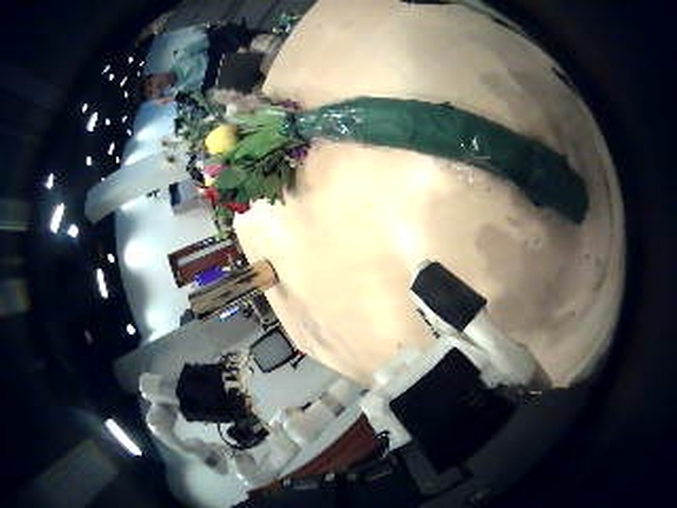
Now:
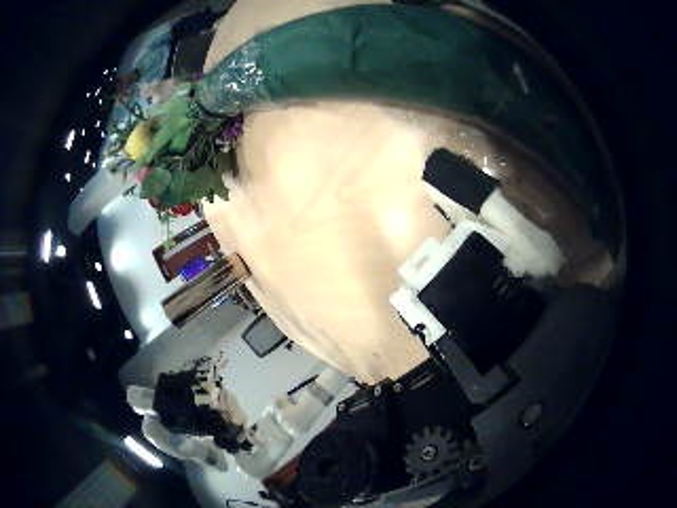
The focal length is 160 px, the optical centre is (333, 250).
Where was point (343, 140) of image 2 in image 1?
[392, 171]
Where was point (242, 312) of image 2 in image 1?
[253, 325]
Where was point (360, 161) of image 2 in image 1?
[402, 184]
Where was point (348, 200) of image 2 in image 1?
[392, 207]
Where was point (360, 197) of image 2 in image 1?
[400, 206]
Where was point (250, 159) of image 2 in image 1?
[309, 178]
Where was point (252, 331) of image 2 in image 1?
[259, 346]
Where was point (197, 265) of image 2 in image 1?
[213, 274]
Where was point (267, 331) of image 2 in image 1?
[275, 347]
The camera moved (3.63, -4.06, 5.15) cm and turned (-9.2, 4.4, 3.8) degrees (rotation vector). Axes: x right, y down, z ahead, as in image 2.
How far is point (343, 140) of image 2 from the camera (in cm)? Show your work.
Same point in image 1: (392, 171)
Lens distortion: too large to triangulate
Estimated depth: about 8.2 cm
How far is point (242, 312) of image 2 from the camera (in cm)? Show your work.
Same point in image 1: (253, 325)
Lens distortion: too large to triangulate
Estimated depth: about 226.6 cm
